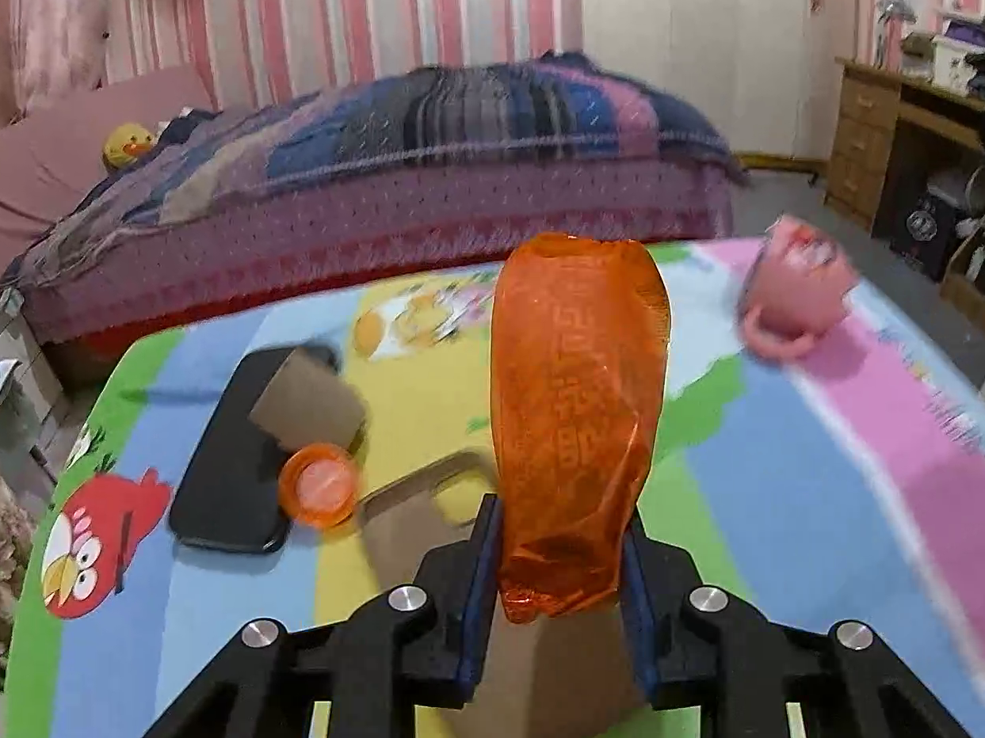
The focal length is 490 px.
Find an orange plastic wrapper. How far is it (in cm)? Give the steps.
Pixel: (579, 332)
Opposite edges: (492, 428), (656, 428)
Apparent size = 656 − 492 = 164 px
Actual size ≈ 3.6 cm
Depth = focal length × actual size / apparent size = 490 × 3.6 / 164 = 10.8 cm
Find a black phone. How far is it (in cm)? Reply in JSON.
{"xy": [227, 507], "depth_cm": 21.1}
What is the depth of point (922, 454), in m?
0.235
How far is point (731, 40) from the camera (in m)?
1.873
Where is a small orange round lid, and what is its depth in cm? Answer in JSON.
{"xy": [319, 479], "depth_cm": 22.0}
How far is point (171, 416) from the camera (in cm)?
28.0
